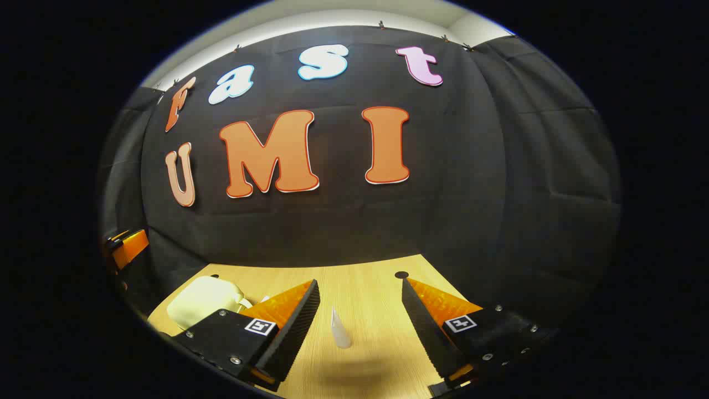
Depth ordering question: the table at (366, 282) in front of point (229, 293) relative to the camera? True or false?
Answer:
false
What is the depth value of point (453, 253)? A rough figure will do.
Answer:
around 70 cm
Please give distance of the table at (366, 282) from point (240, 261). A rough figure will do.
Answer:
around 57 cm
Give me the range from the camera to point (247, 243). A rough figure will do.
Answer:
around 63 cm
